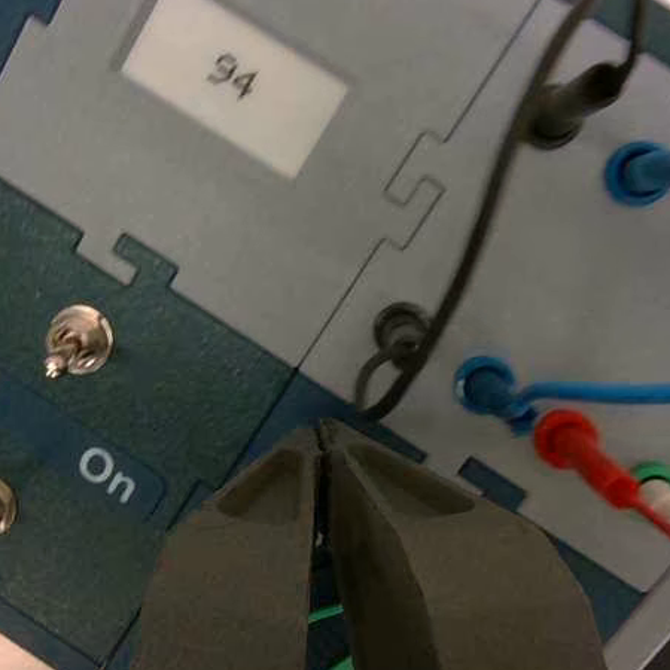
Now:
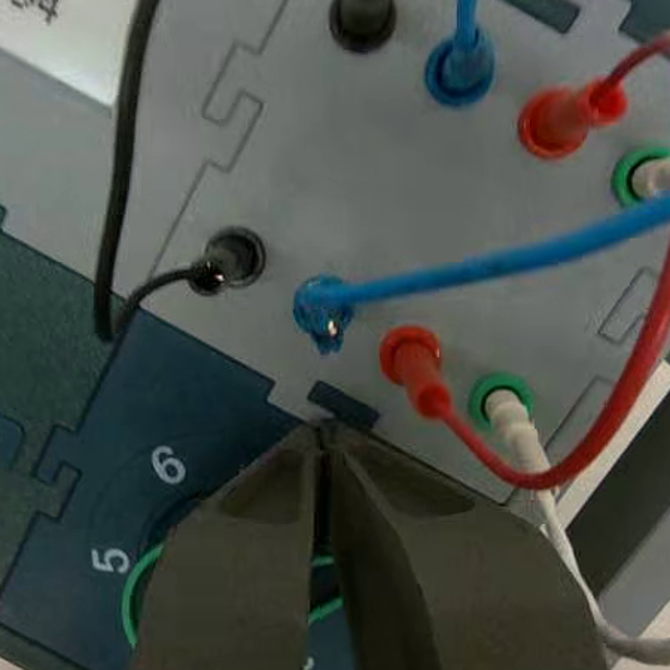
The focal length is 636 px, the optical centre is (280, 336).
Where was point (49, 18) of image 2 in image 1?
[242, 95]
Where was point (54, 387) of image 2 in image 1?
[203, 444]
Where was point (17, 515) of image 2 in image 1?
[147, 568]
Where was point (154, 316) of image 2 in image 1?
[310, 380]
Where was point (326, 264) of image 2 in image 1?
[489, 346]
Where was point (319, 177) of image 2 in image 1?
[491, 262]
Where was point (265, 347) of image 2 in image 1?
[421, 420]
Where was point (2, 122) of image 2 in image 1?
[186, 187]
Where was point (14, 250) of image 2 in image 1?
[180, 308]
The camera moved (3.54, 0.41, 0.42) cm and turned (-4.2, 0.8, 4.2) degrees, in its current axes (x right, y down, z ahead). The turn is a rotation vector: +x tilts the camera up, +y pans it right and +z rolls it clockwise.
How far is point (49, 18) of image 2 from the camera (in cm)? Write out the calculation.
Same point in image 1: (242, 95)
Lens distortion: small
Without the rotation = (242, 95) rotated by (4.2, -0.8, -4.2) degrees = (212, 44)
Shift in x = 212 − 49 = 163 px
Pixels from centre = 212 − 280 = -68 px
Depth = (focal length × move right − pixels from centre × move ahead) / shift = (636 × 3.54 − (-68) × 0.42) / 163 = (2251.44 − (-28.56)) / 163 = 2280 / 163 = 14.0 cm
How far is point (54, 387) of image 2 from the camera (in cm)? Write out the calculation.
Same point in image 1: (203, 444)
Lens distortion: small
Without the rotation = (203, 444) rotated by (4.2, -0.8, -4.2) degrees = (201, 402)
Shift in x = 201 − 54 = 147 px
Pixels from centre = 201 − 280 = -79 px
Depth = (focal length × move right − pixels from centre × move ahead) / shift = (636 × 3.54 − (-79) × 0.42) / 147 = (2251.44 − (-33.18)) / 147 = 2284.62 / 147 = 15.5 cm
